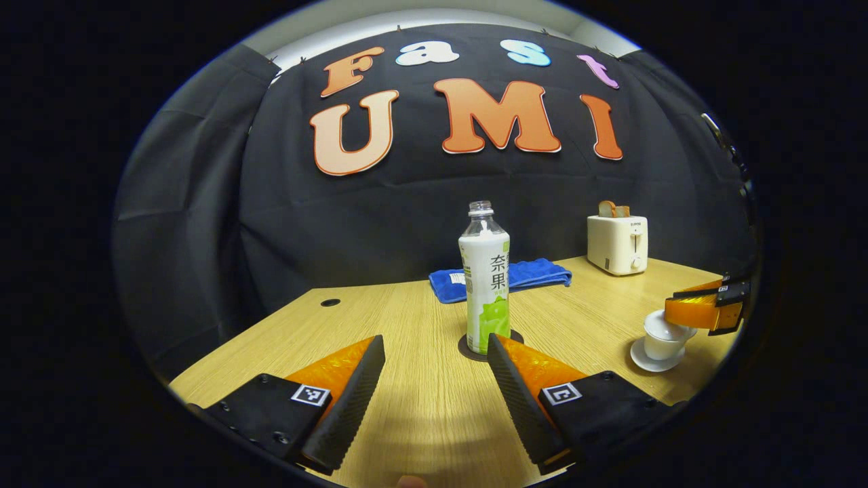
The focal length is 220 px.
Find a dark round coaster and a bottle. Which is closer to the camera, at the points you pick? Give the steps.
Dark round coaster: at (477, 356), depth: about 25.4 cm
Bottle: at (483, 241), depth: about 22.7 cm
Compare the depths: 22.7 < 25.4
Closer to the camera: bottle
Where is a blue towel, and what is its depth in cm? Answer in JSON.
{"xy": [531, 273], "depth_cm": 50.4}
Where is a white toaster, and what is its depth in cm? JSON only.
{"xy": [616, 232], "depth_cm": 40.3}
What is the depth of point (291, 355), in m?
0.261
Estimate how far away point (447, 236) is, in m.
0.624
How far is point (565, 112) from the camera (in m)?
0.515
